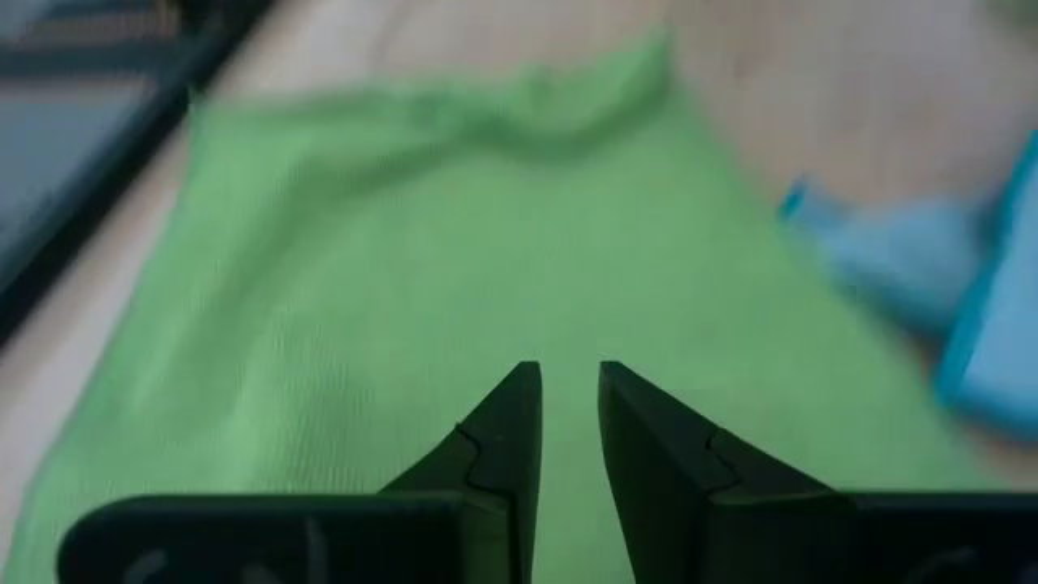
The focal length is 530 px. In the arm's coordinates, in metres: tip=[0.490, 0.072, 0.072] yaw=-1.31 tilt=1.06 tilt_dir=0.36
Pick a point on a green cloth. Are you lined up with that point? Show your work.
Green cloth: at (433, 232)
Where the gripper would land if it went straight down: (595, 504)
Offset right in the picture: about -0.064 m
Offset up in the picture: about 0.125 m
Picture right, in the arm's axes = (cos(yaw), sin(yaw)) = (cos(-1.31), sin(-1.31)) = (0.258, -0.966)
Picture up, in the arm's axes = (-sin(yaw), cos(yaw)) = (0.966, 0.258)
Move = offset right * picture right + offset up * picture up = -0.064 * (0.258, -0.966) + 0.125 * (0.966, 0.258) = (0.104, 0.094) m
New position = tip + move = (0.490, 0.072) + (0.104, 0.094) = (0.594, 0.166) m
Length of the move = sqrt(0.104^2 + 0.094^2) = 0.140 m
Lined up (within 0.02 m)? 0.140 >= 0.02, so no
